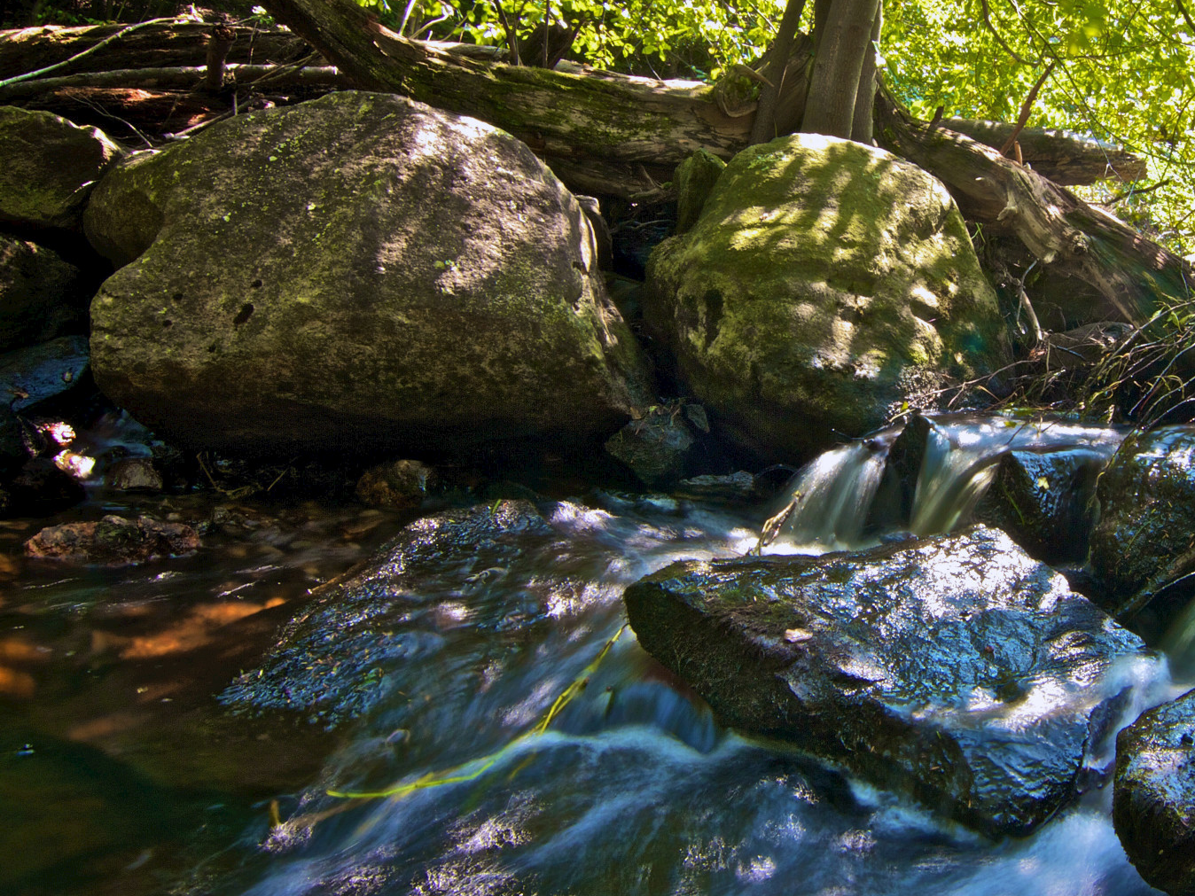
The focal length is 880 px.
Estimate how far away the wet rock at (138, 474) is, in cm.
484.4
